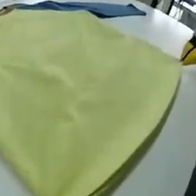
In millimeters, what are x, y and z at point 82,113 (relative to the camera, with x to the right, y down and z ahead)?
(-16, 16, 191)

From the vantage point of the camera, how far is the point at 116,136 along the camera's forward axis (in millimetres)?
182

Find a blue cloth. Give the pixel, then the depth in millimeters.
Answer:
(88,7), 486 millimeters

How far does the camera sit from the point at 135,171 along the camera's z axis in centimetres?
16.3

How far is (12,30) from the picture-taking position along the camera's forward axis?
11.57 inches

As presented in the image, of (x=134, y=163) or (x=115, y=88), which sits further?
(x=115, y=88)

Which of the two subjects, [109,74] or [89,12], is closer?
[109,74]

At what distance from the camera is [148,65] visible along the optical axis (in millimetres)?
309

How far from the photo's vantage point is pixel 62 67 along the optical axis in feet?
0.79

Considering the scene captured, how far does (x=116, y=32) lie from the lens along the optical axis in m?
0.38

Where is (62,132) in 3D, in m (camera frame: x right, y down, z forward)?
(-0.033, 0.032, 0.166)

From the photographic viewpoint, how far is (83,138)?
0.17 m

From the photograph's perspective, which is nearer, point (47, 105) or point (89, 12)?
point (47, 105)

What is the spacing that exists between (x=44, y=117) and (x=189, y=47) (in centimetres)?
33.1

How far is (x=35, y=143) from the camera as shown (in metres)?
0.15

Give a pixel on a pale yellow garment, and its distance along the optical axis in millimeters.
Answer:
(66,92), 206 millimeters

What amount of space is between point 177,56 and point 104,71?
0.23 metres

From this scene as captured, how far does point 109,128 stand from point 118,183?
58 millimetres

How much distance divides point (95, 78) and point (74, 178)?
5.49 inches
